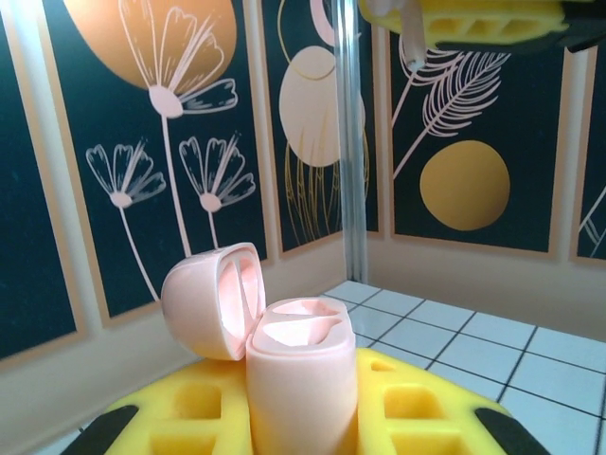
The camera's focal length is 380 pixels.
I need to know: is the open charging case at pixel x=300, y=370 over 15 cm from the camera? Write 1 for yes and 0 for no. 0
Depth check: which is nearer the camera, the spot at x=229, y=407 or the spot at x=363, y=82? The spot at x=229, y=407.
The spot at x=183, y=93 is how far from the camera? About 57.7 cm.
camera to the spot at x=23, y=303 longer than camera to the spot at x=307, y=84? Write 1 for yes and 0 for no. 0
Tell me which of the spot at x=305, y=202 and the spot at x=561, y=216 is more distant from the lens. The spot at x=305, y=202.
